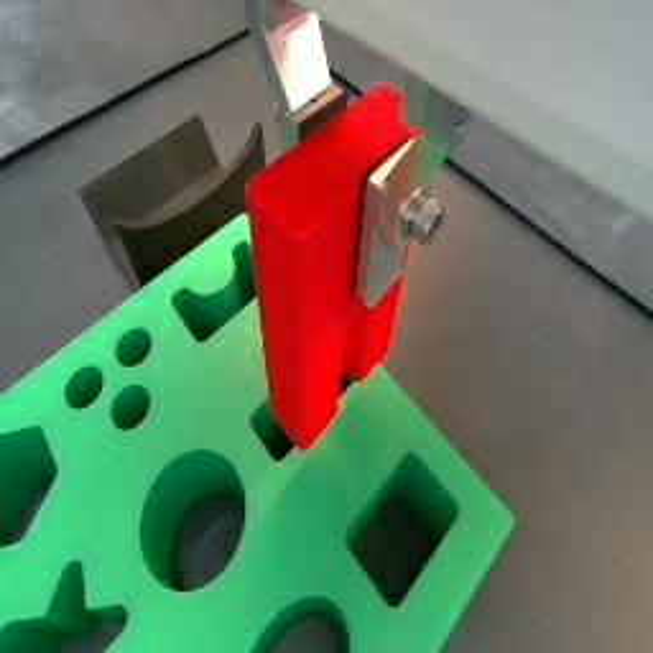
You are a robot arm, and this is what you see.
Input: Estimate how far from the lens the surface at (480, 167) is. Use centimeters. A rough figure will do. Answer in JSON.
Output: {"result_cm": 38}
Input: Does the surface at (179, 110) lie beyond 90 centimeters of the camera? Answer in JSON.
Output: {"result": false}
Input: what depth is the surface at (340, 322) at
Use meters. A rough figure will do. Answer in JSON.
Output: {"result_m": 0.14}
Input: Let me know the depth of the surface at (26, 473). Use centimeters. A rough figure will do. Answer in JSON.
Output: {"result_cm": 24}
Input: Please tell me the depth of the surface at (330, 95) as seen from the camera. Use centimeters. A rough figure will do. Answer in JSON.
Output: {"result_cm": 13}
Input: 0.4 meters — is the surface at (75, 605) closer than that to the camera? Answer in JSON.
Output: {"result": true}
